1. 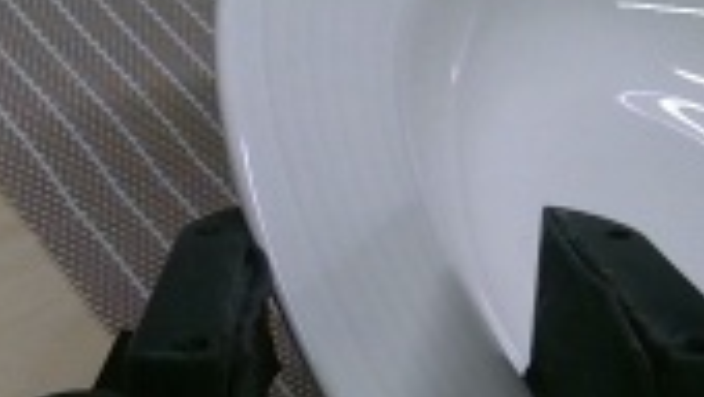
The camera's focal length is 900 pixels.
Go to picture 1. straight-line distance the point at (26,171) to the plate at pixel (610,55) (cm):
13.7
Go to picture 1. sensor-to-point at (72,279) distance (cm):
20.0
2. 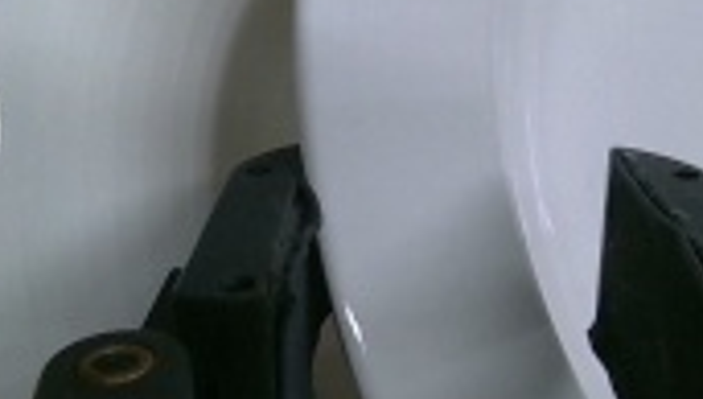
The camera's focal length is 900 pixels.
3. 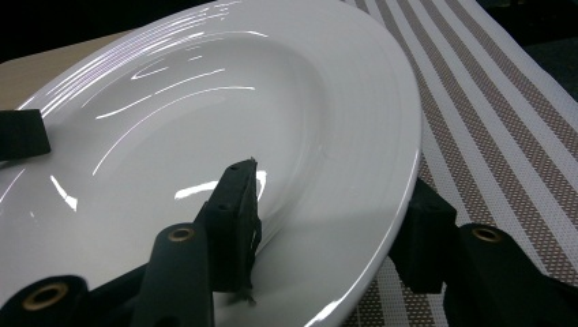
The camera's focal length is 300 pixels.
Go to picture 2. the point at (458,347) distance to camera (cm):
9.2
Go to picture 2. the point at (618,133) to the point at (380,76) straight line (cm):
7.9
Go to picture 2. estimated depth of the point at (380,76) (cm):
9.9
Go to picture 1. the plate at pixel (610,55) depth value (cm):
19.7
